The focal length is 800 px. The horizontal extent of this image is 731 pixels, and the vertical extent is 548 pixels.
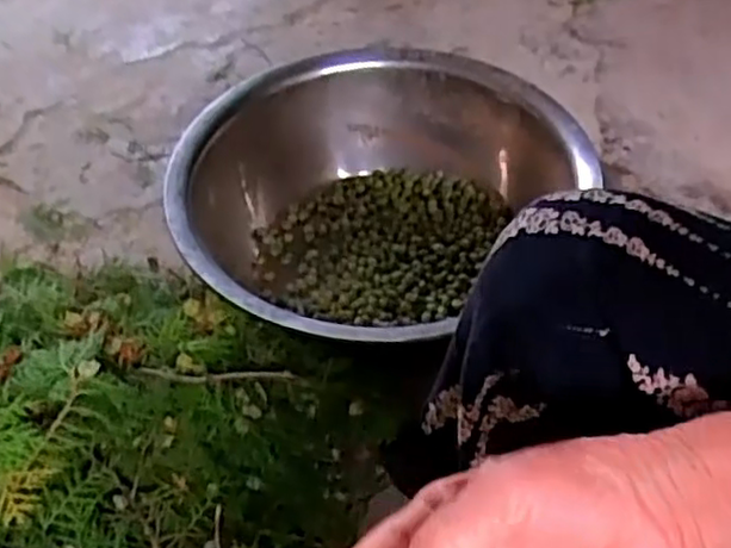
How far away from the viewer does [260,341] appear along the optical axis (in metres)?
0.779

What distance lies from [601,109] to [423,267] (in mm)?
397

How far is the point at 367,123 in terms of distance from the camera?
1.018 metres

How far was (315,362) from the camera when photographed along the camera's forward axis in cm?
80.1

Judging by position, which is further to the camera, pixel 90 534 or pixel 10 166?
pixel 10 166

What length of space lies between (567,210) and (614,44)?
963 mm

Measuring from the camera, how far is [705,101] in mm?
1120

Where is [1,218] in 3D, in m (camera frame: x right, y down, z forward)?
(-0.462, -0.071, 1.047)

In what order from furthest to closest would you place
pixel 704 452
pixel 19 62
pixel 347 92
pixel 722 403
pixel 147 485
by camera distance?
pixel 19 62 → pixel 347 92 → pixel 147 485 → pixel 722 403 → pixel 704 452

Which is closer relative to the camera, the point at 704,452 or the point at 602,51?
the point at 704,452

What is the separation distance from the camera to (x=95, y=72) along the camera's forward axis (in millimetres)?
1221

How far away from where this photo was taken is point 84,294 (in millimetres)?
816

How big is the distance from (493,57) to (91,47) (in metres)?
0.627

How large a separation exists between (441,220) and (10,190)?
22.49 inches

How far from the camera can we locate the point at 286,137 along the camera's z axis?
970mm

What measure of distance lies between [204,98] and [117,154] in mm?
155

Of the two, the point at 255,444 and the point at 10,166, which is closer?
the point at 255,444

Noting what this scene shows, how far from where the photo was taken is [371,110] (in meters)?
1.014

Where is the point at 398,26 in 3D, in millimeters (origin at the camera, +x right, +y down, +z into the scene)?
(54, -396, 1280)

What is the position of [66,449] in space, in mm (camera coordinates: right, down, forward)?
(-232, 137, 637)

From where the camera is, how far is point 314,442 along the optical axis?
2.524 feet

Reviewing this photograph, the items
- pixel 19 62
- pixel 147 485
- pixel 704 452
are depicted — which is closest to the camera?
pixel 704 452

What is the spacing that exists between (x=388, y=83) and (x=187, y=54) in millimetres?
380
